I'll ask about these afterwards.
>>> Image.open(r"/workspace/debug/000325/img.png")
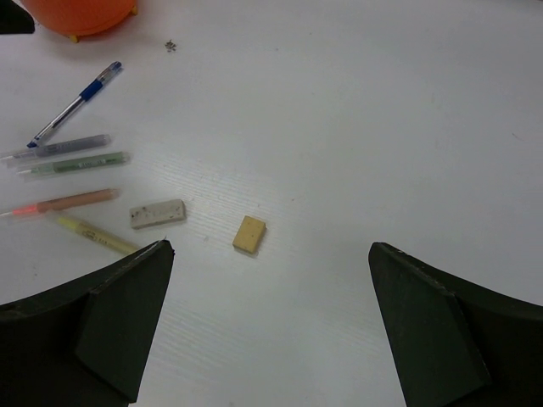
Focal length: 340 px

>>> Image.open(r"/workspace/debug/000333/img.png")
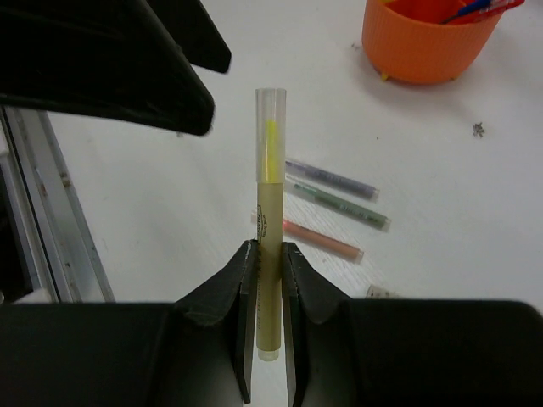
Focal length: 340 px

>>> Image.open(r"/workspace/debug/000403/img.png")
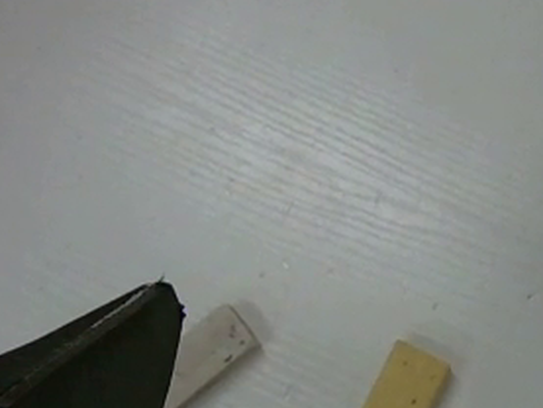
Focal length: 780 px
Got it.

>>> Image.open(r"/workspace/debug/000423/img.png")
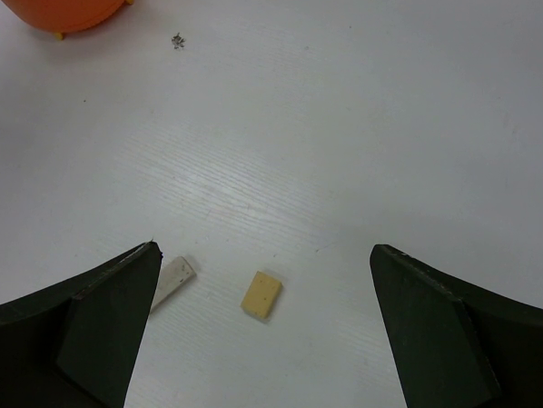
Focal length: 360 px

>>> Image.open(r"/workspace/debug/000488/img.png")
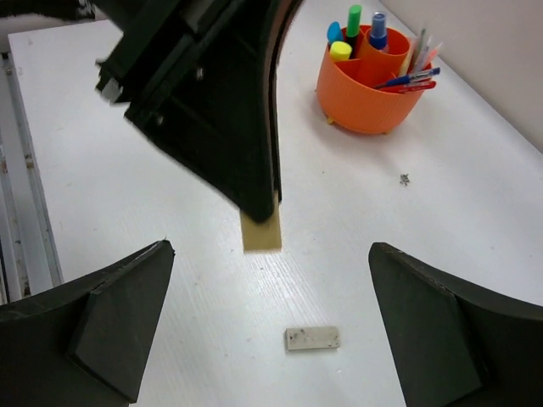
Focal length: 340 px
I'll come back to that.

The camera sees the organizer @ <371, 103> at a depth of 43.1 cm.
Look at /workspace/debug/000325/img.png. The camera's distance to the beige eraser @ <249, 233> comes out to 32.3 cm.
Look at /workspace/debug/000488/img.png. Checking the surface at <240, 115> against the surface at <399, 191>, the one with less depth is the surface at <240, 115>.
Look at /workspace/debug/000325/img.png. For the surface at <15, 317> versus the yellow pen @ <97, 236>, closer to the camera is the surface at <15, 317>.
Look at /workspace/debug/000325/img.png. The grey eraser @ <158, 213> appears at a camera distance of 33.4 cm.
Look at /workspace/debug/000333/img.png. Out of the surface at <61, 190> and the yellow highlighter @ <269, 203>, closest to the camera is the yellow highlighter @ <269, 203>.
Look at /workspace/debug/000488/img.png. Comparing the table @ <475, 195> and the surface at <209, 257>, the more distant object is the table @ <475, 195>.
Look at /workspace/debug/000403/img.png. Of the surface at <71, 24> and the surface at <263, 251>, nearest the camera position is the surface at <263, 251>.
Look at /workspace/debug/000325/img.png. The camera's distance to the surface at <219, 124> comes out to 38.7 cm.
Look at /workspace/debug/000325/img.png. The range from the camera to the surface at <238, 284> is 31.6 cm.
